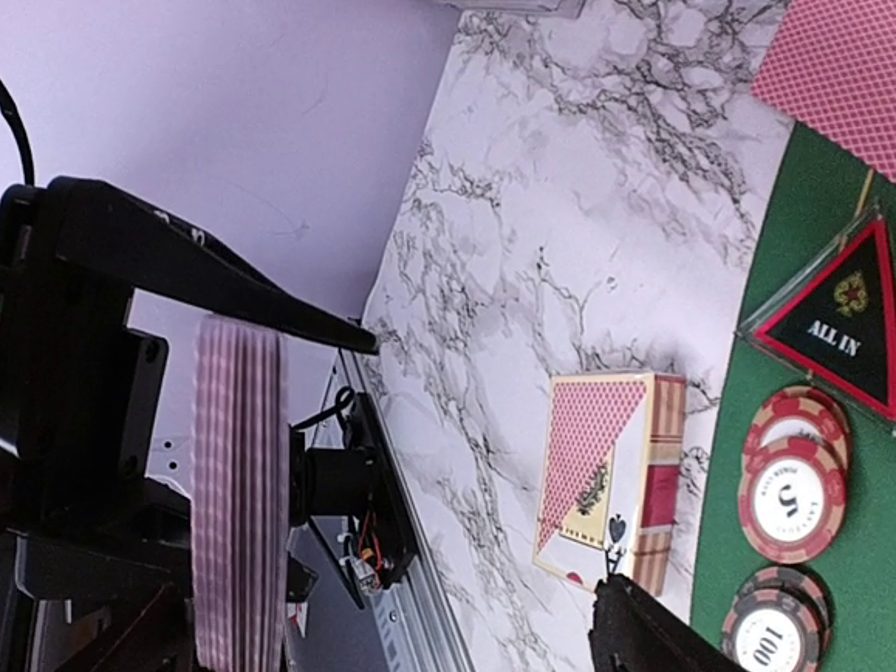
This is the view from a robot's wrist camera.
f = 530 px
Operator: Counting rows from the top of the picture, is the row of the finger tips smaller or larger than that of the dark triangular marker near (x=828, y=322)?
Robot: Larger.
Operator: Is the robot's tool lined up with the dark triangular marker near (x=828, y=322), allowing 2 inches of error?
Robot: No.
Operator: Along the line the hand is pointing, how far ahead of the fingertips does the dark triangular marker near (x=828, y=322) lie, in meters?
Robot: Approximately 0.054 meters.
